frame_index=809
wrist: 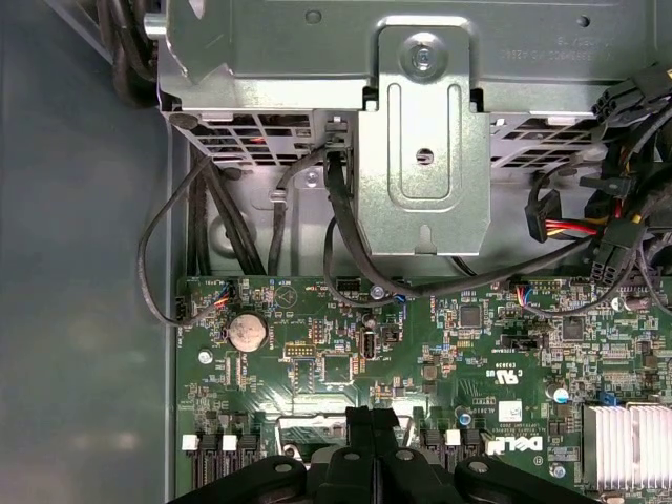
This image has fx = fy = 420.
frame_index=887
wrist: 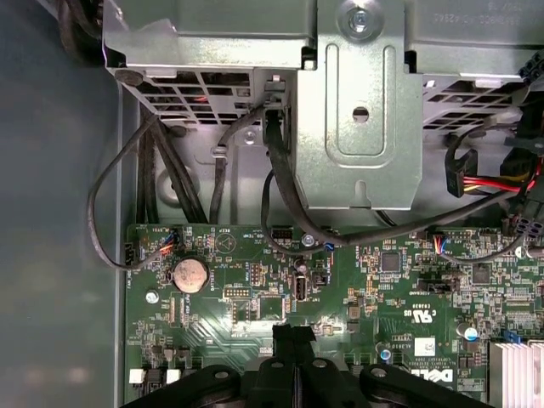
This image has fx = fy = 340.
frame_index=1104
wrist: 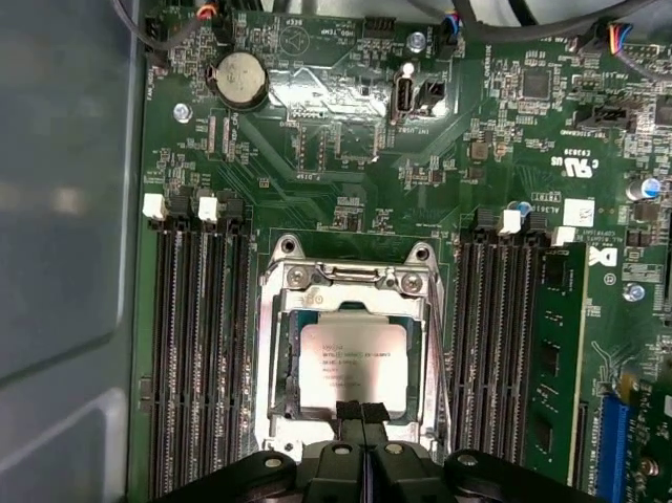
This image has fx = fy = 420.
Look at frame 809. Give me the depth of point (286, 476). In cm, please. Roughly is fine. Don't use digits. ten centimetres
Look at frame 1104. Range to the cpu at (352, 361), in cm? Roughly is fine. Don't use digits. seventeen centimetres
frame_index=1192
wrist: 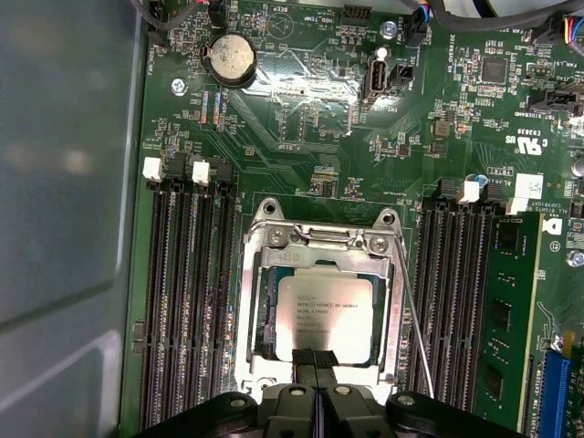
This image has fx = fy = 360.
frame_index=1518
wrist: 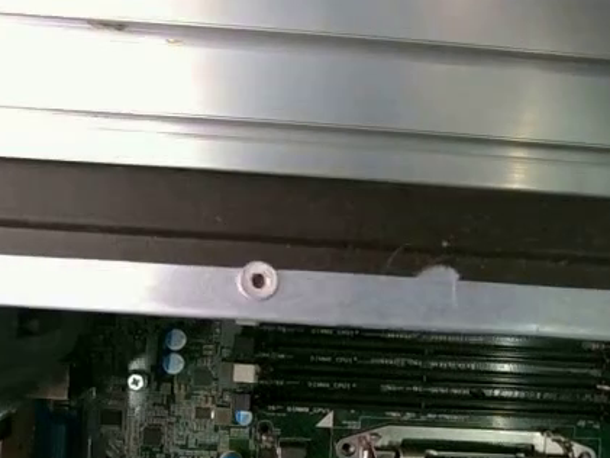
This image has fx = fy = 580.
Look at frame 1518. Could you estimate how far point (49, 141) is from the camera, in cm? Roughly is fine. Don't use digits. twenty-five centimetres
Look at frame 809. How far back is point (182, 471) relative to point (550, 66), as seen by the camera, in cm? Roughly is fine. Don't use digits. seven centimetres
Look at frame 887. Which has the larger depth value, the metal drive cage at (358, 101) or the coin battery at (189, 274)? the coin battery
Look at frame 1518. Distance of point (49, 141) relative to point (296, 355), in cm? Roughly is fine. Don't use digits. fourteen centimetres
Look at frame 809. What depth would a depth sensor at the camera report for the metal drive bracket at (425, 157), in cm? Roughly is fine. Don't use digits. fifteen centimetres
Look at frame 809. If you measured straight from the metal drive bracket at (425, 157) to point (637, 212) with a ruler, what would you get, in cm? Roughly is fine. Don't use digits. eight centimetres
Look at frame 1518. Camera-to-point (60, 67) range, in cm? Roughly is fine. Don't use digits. twenty-five centimetres
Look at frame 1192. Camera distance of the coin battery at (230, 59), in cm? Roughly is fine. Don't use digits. sixteen centimetres
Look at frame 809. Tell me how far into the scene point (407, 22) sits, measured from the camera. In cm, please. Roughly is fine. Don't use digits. fifteen centimetres
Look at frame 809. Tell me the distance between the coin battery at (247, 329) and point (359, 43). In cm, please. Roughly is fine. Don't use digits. fifteen centimetres
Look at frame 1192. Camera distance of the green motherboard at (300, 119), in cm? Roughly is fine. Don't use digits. seventeen centimetres
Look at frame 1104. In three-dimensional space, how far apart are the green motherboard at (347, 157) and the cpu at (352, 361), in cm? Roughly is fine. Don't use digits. eight centimetres
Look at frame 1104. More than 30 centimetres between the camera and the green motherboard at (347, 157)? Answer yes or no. no
